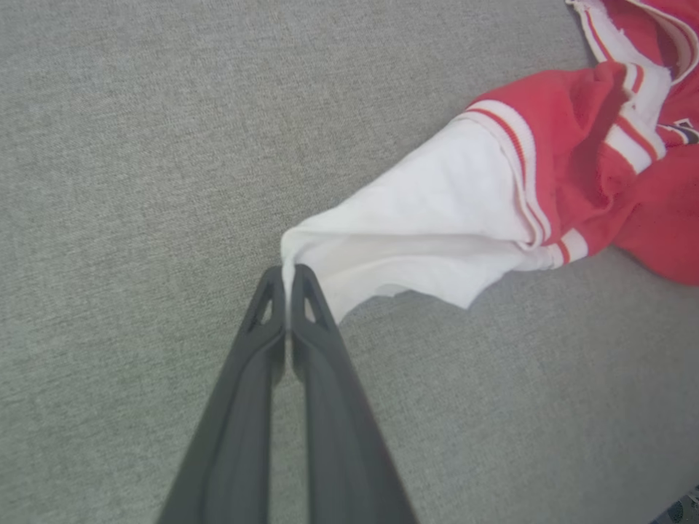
Give me the range from the camera to point (542, 444).
Answer:
Point (542, 444) lies at roughly 175 millimetres from the camera.
Point (294, 68) or point (103, 265): which one is nearer the camera?
Answer:
Between point (294, 68) and point (103, 265), the one that comes first in depth is point (103, 265).
What is the direct line distance between point (294, 68) and point (374, 101)?
Answer:
Straight-line distance, point (294, 68) to point (374, 101): 42 millimetres.
From the camera's point of view, is point (537, 410) more than 300 millimetres away? True or false?
Answer:
False
Estimate the camera's range to point (514, 442).
Answer:
In camera coordinates, point (514, 442) has a depth of 170 millimetres.
